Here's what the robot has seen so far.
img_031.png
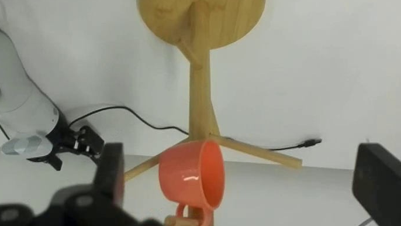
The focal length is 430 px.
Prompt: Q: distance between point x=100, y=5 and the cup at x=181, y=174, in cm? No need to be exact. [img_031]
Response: approx 32 cm

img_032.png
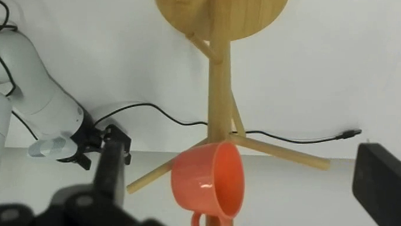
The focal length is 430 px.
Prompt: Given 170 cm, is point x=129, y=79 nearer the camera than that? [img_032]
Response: Yes

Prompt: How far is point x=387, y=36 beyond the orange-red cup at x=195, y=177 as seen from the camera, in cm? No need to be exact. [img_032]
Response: Around 28 cm, I think.

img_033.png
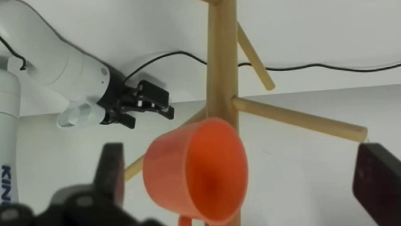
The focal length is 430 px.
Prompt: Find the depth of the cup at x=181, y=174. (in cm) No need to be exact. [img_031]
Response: Looks like 35 cm.

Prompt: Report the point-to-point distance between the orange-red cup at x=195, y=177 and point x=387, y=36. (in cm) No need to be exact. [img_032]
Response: That's roughly 41 cm.

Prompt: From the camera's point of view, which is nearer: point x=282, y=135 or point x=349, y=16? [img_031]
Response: Point x=349, y=16.

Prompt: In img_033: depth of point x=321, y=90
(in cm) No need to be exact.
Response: Its depth is about 80 cm.

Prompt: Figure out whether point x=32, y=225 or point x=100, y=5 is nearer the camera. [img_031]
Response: I'd say point x=32, y=225.

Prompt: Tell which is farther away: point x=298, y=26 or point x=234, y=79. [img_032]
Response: point x=234, y=79

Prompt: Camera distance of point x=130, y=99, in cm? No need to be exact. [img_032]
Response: Maybe 74 cm.

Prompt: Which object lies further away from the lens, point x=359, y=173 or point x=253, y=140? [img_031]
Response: Point x=253, y=140 is further away.

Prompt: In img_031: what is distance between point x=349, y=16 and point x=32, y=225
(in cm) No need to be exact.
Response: Close to 57 cm.

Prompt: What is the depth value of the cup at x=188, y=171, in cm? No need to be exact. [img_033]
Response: Maybe 24 cm.

